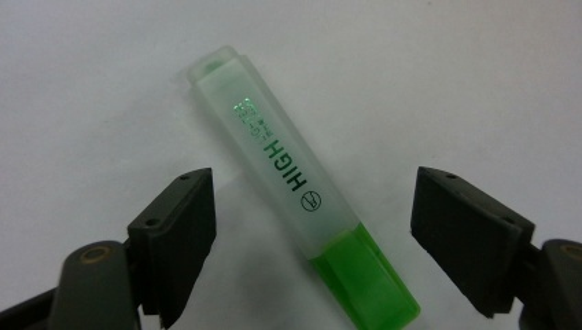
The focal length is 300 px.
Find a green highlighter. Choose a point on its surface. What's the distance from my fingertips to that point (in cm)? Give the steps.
Where the fingertips would meet: at (316, 185), depth ≈ 11.4 cm
Green highlighter: at (338, 246), depth ≈ 10.6 cm
Forward = object depth - fingertip depth = 10.6 - 11.4 = -0.8 cm
Right of the fingertips ≈ 0.7 cm
Down from the fingertips ≈ 2.2 cm
Straight-line distance = √(forward² + right² + down²) = √((-0.8)² + 0.7² + 2.2²) = 2.4 cm
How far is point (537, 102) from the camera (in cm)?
12.8
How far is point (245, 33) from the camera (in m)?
0.122
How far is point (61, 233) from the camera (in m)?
0.112
